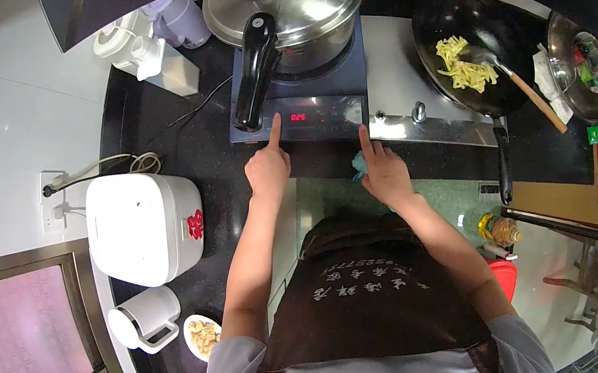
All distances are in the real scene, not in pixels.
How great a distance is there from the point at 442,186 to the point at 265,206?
1.289m

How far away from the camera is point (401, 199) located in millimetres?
419

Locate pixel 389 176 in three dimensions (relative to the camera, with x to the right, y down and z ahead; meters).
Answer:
(0.159, -0.019, 0.436)

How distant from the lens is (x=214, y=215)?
724 millimetres

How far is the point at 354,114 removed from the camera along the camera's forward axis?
1.701 feet

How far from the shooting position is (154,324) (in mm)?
616

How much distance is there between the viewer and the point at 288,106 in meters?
0.537

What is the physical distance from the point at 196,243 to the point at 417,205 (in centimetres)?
54.5

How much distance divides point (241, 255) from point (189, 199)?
287 mm

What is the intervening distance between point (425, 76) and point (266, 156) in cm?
49.0

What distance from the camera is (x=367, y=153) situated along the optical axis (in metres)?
0.480

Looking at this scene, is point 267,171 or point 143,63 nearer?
point 267,171

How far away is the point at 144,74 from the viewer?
529 mm

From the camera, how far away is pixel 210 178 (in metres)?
0.727

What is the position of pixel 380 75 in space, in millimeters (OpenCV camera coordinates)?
(218, -298, 626)

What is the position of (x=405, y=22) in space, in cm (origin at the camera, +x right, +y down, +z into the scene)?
(30.3, -47.1, 58.9)

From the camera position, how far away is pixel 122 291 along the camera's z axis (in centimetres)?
69.8

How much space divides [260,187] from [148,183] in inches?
10.60

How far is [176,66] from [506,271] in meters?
1.715
